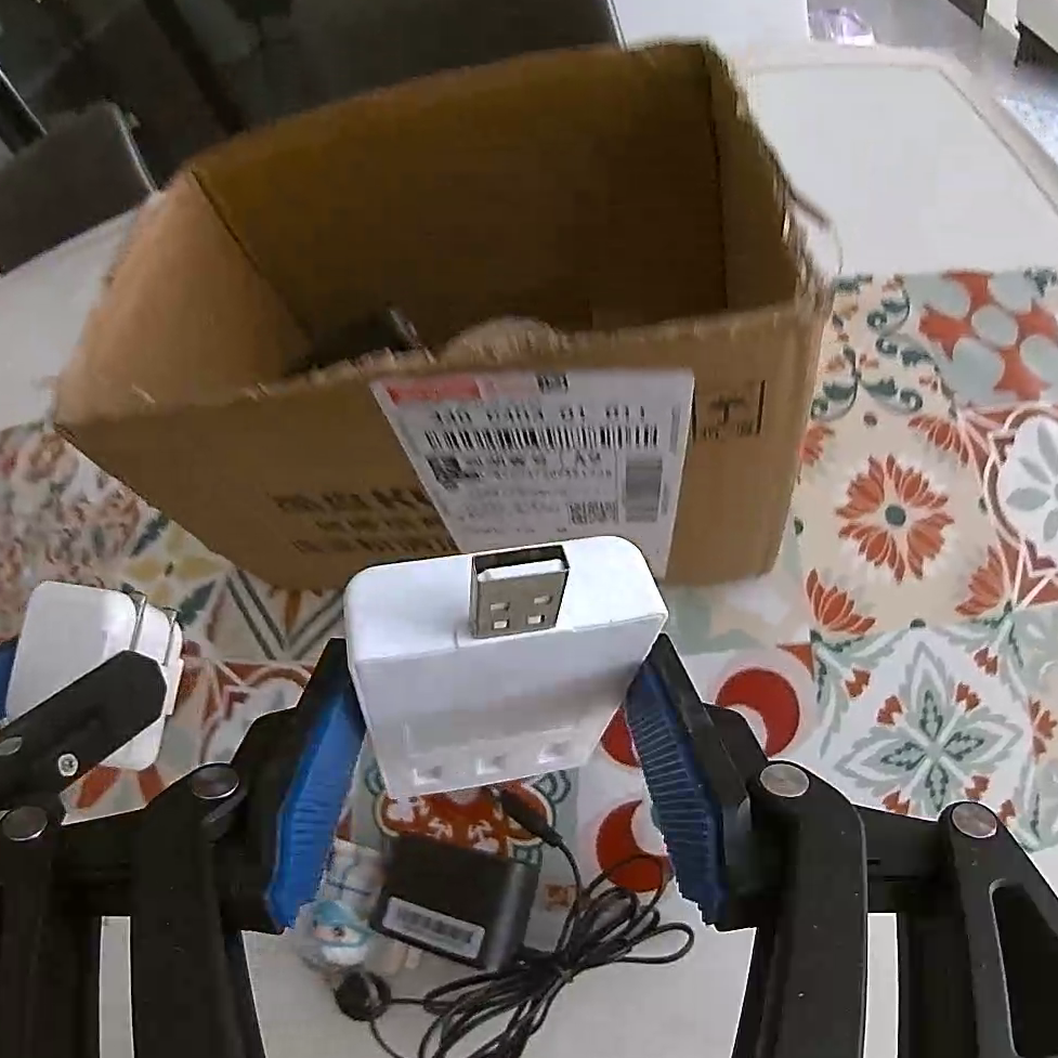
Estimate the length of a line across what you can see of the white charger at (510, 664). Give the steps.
Physical span ≈ 4.7 cm
Opposite edges: (355, 686), (652, 644)
Span in pixels = √((652 − 355)² + (686 − 644)²) = 300 px
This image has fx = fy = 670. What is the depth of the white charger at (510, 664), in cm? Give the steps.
Distance from the camera = focal length × physical span / span in pixels = 670 × 4.7 / 300 = 10.5 cm
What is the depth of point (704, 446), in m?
0.166
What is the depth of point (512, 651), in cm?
9.4
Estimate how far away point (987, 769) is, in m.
0.184
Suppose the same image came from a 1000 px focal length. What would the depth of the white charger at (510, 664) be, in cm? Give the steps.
Distance from the camera = focal length × physical span / span in pixels = 1000 × 4.7 / 300 = 15.7 cm
